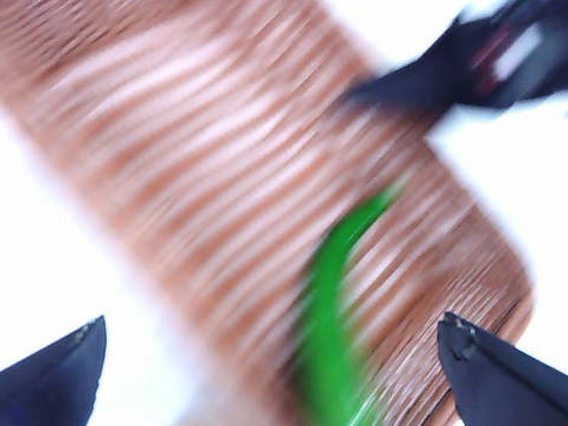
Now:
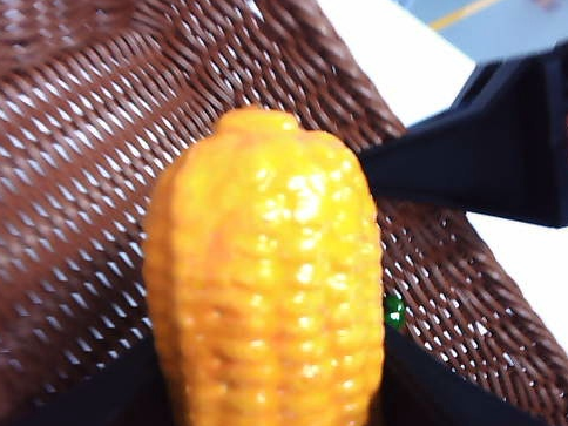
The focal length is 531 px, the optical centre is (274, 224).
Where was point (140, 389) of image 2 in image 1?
on the gripper
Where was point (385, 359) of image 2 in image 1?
on the gripper
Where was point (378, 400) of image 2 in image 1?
on the gripper
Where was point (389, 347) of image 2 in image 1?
on the gripper
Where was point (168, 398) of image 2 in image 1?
on the gripper
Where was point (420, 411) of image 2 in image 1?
on the gripper
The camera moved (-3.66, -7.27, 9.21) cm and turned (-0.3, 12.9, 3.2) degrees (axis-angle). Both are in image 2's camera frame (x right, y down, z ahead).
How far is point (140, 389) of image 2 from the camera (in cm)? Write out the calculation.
Same point in image 1: it moves with the camera, so can't triangulate
Depth by eye ≈ 9.4 cm
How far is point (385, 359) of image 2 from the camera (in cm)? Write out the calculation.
Same point in image 1: it moves with the camera, so can't triangulate
Depth by eye ≈ 11.1 cm
